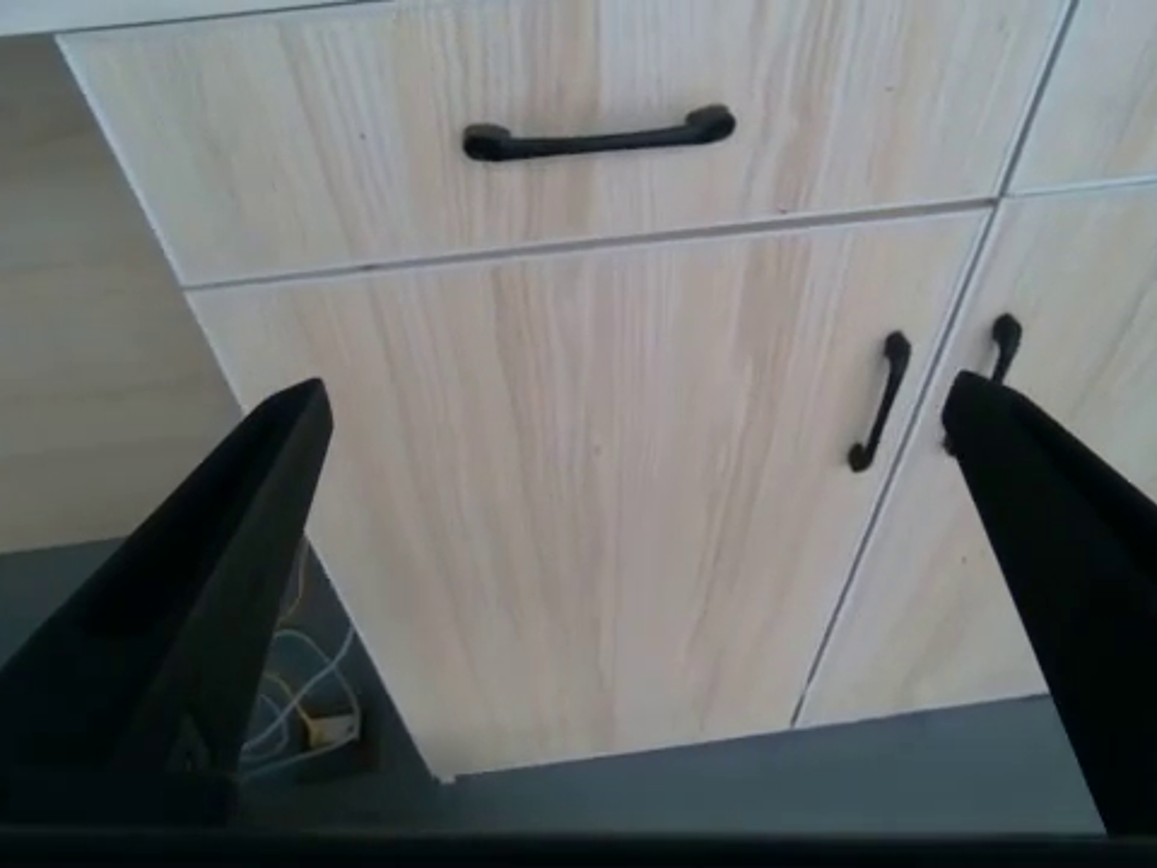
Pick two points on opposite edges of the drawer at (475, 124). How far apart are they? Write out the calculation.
Real span ≈ 45.4 cm
Edge pixels: (121, 161), (1040, 67)
Span in pixels = sqrt((1040 - 121)^2 + (161 - 67)^2) = 924 px
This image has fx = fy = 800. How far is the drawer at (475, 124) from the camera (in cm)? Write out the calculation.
Distance from the camera = focal length * real span / span in pixels = 800 * 45.4 / 924 = 39.3 cm
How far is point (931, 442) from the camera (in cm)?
65.2
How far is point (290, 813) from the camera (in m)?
1.020
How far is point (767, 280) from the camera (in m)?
0.486
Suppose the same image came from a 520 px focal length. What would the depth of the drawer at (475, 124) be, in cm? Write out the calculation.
Distance from the camera = focal length * real span / span in pixels = 520 * 45.4 / 924 = 25.5 cm
